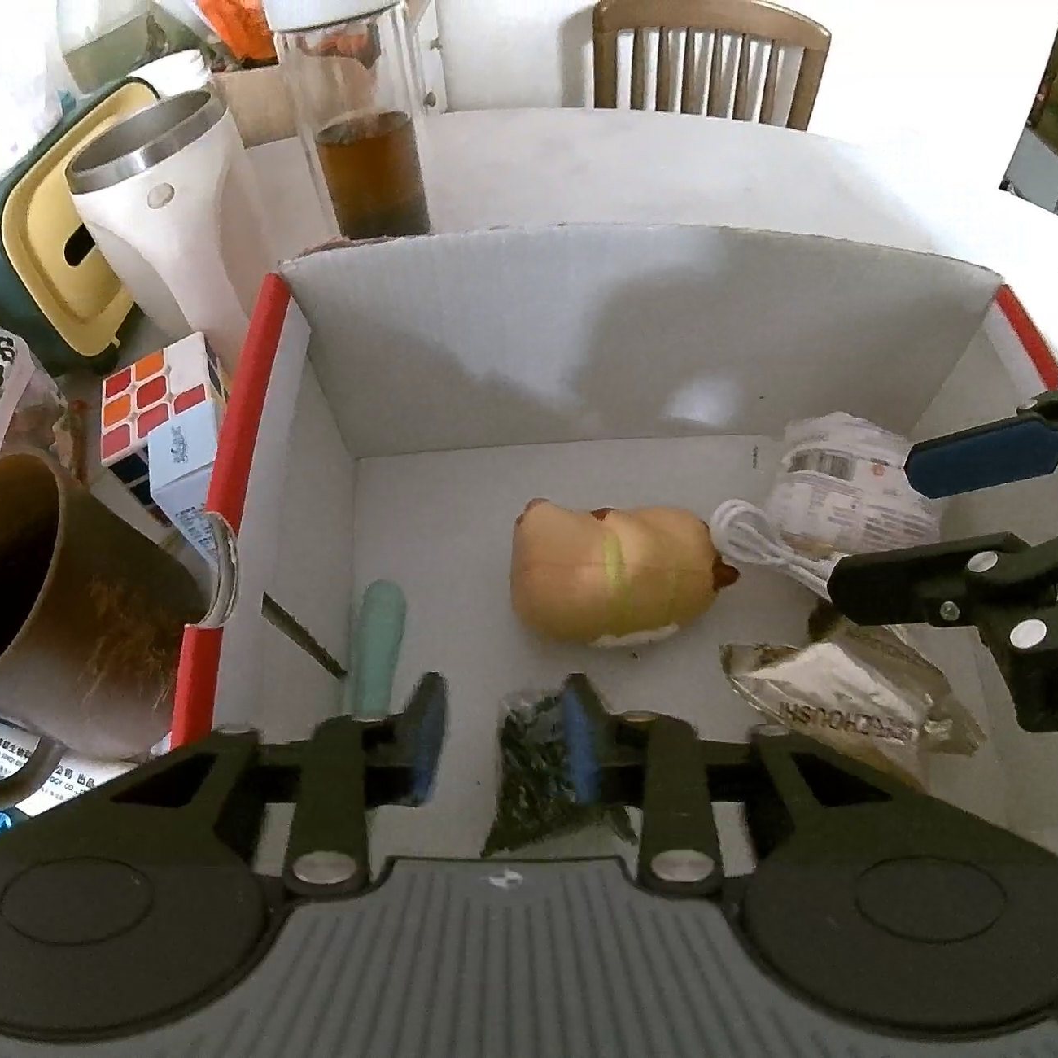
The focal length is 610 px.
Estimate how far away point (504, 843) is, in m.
0.18
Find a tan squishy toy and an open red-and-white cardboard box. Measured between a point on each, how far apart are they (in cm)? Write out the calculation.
Tan squishy toy: at (617, 574), depth ≈ 18.5 cm
Open red-and-white cardboard box: at (592, 343), depth ≈ 21.2 cm
Gap across the image ≈ 8.2 cm
Depth gap = 21.2 − 18.5 = 2.7 cm
Distance = √(gap across the image² + depth gap²) = √(8.2² + 2.7²) = 8.6 cm
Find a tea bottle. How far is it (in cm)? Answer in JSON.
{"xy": [369, 139], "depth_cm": 24.6}
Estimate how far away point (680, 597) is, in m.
0.19
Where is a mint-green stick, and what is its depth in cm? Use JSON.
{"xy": [377, 644], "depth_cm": 22.1}
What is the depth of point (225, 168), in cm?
22.4
